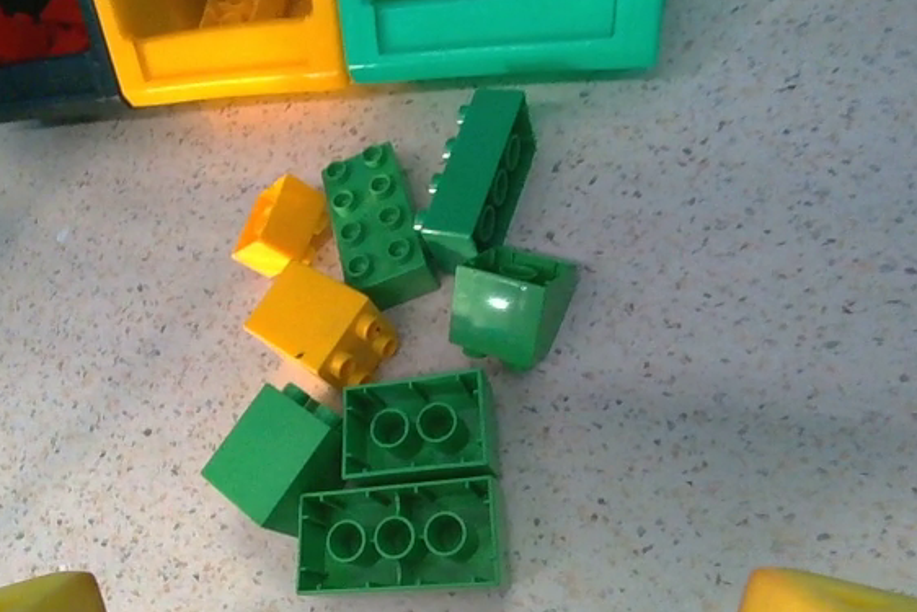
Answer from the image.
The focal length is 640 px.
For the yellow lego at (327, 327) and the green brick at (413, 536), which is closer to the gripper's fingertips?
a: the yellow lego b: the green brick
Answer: b
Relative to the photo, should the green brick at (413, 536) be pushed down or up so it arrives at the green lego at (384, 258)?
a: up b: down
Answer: a
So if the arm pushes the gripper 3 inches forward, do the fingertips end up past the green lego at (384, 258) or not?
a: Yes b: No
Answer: b
